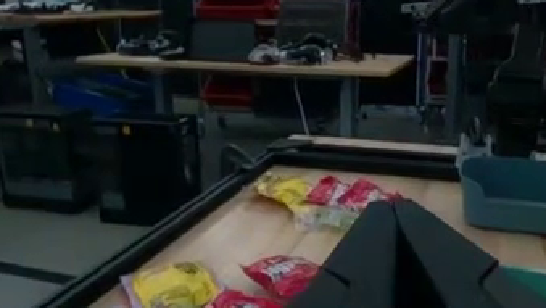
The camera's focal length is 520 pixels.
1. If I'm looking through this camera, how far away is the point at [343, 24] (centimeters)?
294.4 centimeters
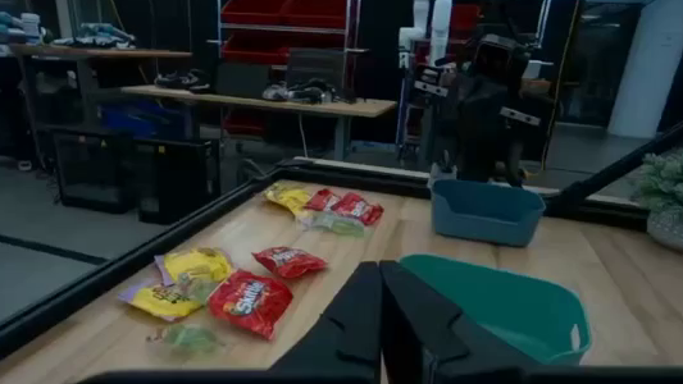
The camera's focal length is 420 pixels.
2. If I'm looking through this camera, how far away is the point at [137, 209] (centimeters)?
271.5 centimeters
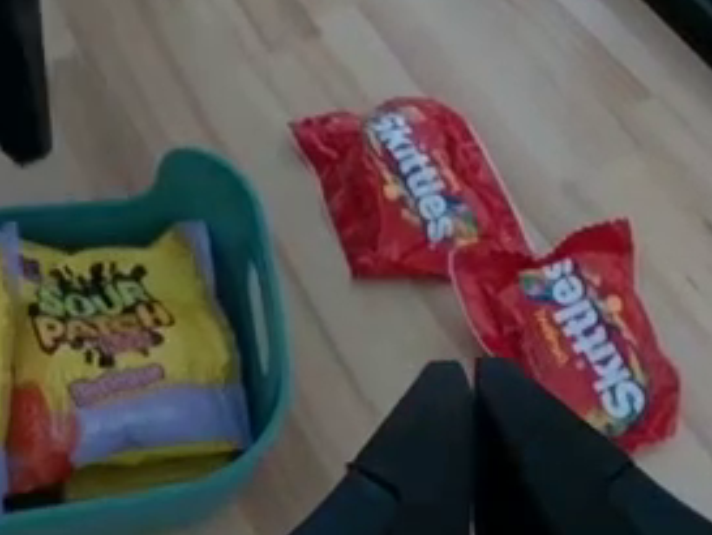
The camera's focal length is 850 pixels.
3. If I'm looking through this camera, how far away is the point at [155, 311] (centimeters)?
24.4 centimeters
